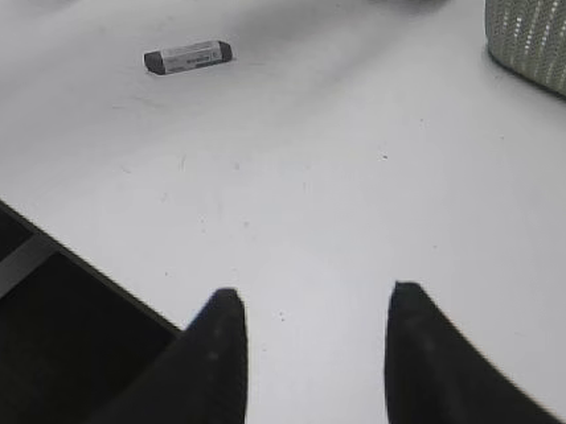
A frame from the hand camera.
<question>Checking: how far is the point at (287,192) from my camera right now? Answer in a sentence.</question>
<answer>The distance between the lens and the point at (287,192) is 42.4 centimeters.</answer>
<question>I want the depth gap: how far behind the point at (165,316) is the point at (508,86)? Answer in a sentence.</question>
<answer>Relative to the camera, the point at (508,86) is deeper than the point at (165,316) by 10.8 centimeters.</answer>
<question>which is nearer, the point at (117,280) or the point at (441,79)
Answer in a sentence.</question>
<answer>In the comparison between the point at (117,280) and the point at (441,79), the closer to the camera is the point at (117,280).</answer>
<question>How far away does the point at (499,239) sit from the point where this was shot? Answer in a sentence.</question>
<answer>The distance between the lens and the point at (499,239) is 39.6 centimeters.</answer>
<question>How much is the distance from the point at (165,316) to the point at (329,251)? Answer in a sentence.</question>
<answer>Measured point to point, the point at (165,316) and the point at (329,251) are 10.3 centimeters apart.</answer>
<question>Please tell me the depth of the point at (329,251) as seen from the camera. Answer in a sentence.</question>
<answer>The point at (329,251) is at a depth of 39.5 centimeters.</answer>
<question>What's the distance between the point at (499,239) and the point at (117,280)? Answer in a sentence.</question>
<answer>From the point at (499,239) to the point at (117,280) it is 23.2 centimeters.</answer>
